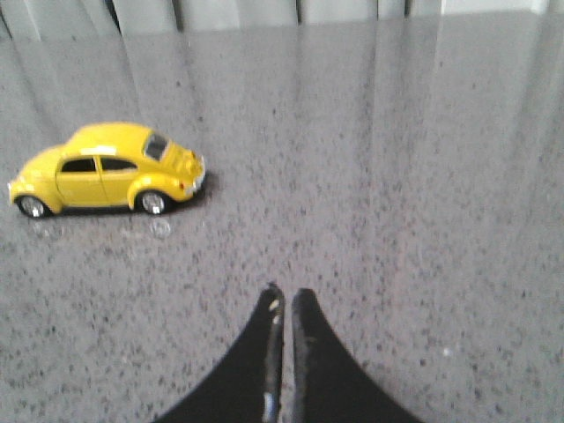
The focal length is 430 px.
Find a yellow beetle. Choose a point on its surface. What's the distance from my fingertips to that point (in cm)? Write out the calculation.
Where the fingertips would meet: at (287, 319), depth ≈ 11.7 cm
Yellow beetle: at (115, 163), depth ≈ 23.3 cm
Ahead = object depth - fingertip depth = 23.3 - 11.7 = 11.6 cm
Right of the fingertips ≈ -9.2 cm
Down from the fingertips ≈ -5.3 cm
Straight-line distance = √(ahead² + right² + down²) = √(11.6² + (-9.2)² + (-5.3)²) = 15.7 cm
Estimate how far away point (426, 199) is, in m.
0.24
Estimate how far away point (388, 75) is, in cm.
40.7
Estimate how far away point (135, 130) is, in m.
0.25
